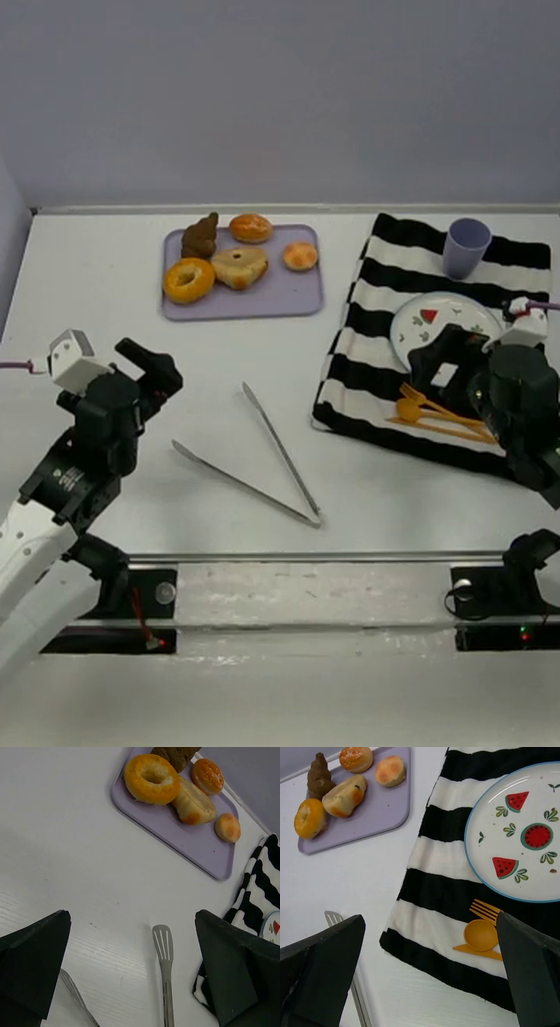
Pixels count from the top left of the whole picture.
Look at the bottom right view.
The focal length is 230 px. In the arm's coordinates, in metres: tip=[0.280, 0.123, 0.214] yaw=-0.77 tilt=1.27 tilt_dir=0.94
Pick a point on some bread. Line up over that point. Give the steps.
Bread: pixel (343, 796)
Going straight down, the gripper lands at: (492, 947)
Error right in the image ~ -0.248 m
Error up in the image ~ 0.296 m
Image right, in the arm's axes = (cos(yaw), sin(yaw)) = (cos(-0.77), sin(-0.77)) = (0.718, -0.696)
Image up, in the arm's axes = (-sin(yaw), cos(yaw)) = (0.696, 0.718)
Move = error right * image right + error up * image up = -0.248 * (0.718, -0.696) + 0.296 * (0.696, 0.718) = (0.028, 0.385) m
New position = tip + move = (0.280, 0.123) + (0.028, 0.385) = (0.308, 0.508) m
Distance to move = sqrt(0.028**2 + 0.385**2) = 0.386 m
Lined up before the move (within 0.02 m)? 0.386 >= 0.02, so no
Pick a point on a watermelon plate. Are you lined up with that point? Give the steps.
Watermelon plate: pixel (467, 834)
Going straight down, the gripper lands at: (492, 947)
Error right in the image ~ -0.017 m
Error up in the image ~ 0.164 m
Image right, in the arm's axes = (cos(yaw), sin(yaw)) = (cos(-0.77), sin(-0.77)) = (0.718, -0.696)
Image up, in the arm's axes = (-sin(yaw), cos(yaw)) = (0.696, 0.718)
Move = error right * image right + error up * image up = -0.017 * (0.718, -0.696) + 0.164 * (0.696, 0.718) = (0.102, 0.130) m
New position = tip + move = (0.280, 0.123) + (0.102, 0.130) = (0.382, 0.253) m
Distance to move = sqrt(0.102**2 + 0.130**2) = 0.165 m
Lined up (within 0.02 m)? 0.165 >= 0.02, so no
